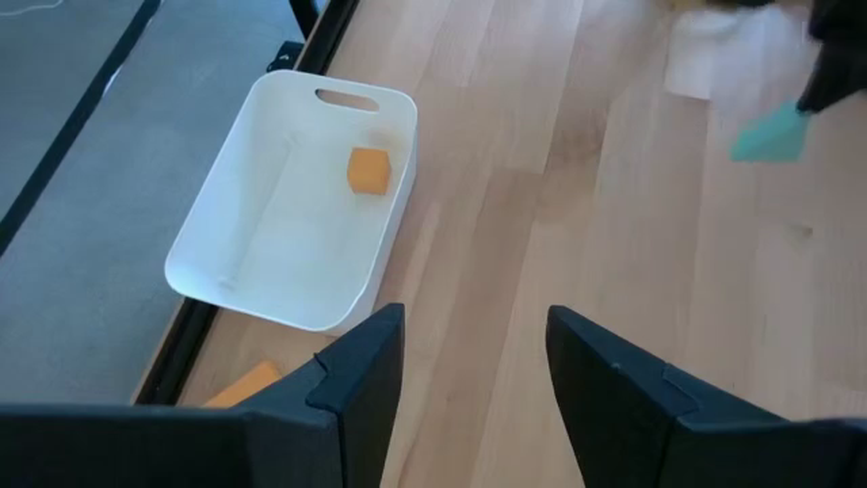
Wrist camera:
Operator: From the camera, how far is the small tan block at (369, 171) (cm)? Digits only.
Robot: 39.1
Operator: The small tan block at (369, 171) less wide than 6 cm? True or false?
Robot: True
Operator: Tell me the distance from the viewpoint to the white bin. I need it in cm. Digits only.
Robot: 39.8
